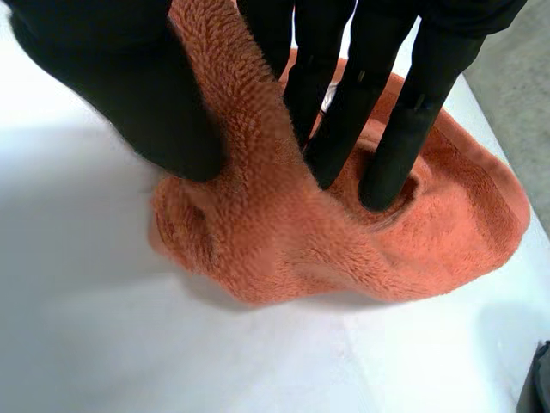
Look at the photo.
> How much more distant from the viewpoint is the point at (530, 75) than the point at (188, 342) in centimetres?
40.6 cm.
> Need the farther of the point at (330, 317) and the point at (508, 399) from the camera.
The point at (508, 399).
> Relative to the camera, is the point at (522, 359) nearer than the point at (357, 338)?
No.
